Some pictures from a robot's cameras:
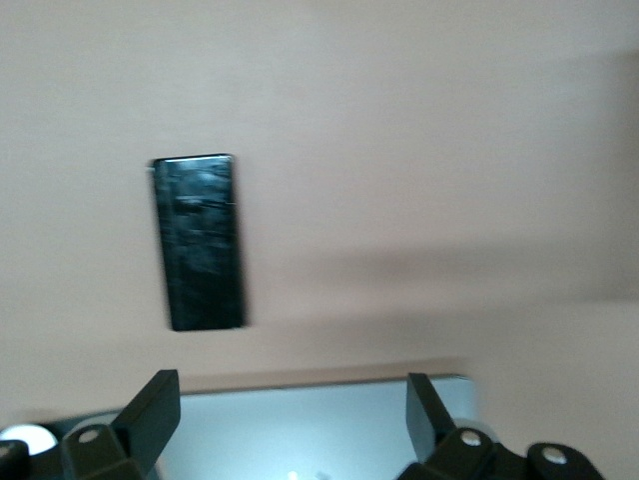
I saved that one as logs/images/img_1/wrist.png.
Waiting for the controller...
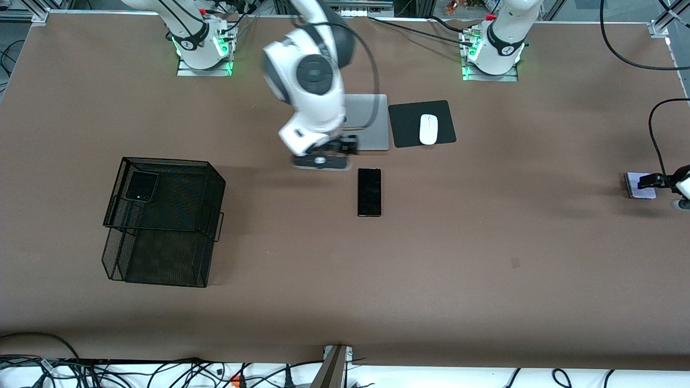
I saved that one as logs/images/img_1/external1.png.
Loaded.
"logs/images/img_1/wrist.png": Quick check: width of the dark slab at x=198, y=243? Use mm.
About 73 millimetres
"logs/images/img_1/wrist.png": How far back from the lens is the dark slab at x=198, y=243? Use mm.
About 353 millimetres
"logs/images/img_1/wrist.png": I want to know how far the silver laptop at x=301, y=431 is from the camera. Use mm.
About 377 millimetres
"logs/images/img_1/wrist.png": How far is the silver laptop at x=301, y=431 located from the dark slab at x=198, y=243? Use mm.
About 208 millimetres
